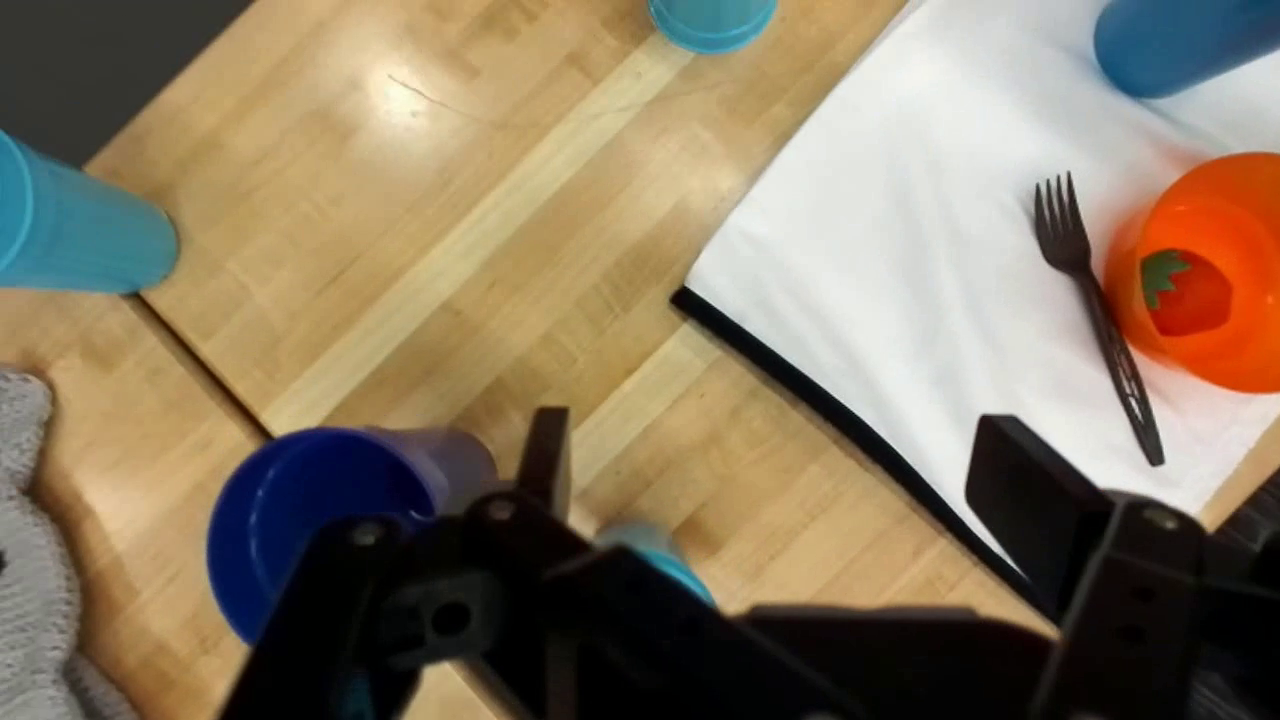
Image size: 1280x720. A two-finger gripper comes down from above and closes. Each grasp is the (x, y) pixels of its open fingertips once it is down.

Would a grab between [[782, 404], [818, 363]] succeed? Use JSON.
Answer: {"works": true}

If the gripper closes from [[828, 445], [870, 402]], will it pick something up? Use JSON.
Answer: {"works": true}

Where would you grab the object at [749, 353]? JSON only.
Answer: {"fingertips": [[789, 417], [830, 367]]}

